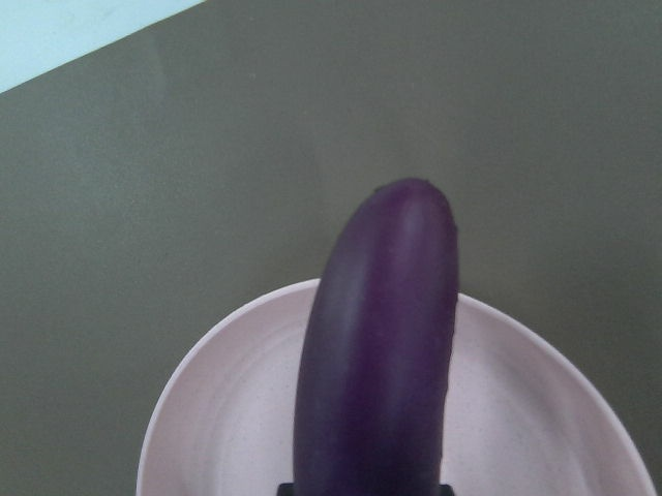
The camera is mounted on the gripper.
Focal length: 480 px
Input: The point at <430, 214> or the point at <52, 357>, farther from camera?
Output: point at <52, 357>
